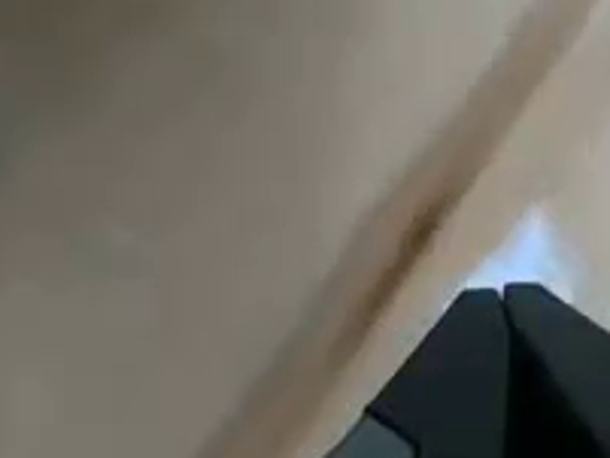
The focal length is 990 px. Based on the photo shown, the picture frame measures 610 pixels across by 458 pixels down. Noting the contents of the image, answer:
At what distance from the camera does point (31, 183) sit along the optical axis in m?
0.092

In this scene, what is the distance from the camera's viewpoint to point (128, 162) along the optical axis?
0.320 ft

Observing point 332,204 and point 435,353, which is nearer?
point 435,353

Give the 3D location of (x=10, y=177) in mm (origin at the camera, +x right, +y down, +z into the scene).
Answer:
(-26, -5, 91)

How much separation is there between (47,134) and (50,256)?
11mm

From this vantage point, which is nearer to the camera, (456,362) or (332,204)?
(456,362)

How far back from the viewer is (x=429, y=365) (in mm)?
82

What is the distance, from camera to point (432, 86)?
0.393 ft

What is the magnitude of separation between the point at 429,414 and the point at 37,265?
40mm

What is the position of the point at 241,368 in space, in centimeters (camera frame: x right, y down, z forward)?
(-0.6, 1.4, 10.1)

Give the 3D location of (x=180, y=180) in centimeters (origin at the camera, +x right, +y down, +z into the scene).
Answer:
(-1.2, -0.5, 10.0)

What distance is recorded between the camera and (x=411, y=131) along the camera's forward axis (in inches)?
4.61

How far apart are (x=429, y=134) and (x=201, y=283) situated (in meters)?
0.035

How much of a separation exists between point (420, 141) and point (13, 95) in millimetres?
48

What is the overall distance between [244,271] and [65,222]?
19 millimetres

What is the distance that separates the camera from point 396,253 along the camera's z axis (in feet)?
0.371

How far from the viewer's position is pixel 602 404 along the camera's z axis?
0.074m

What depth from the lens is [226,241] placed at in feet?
0.335

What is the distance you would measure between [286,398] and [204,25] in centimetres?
4.0

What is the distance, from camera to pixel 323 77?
4.36 inches
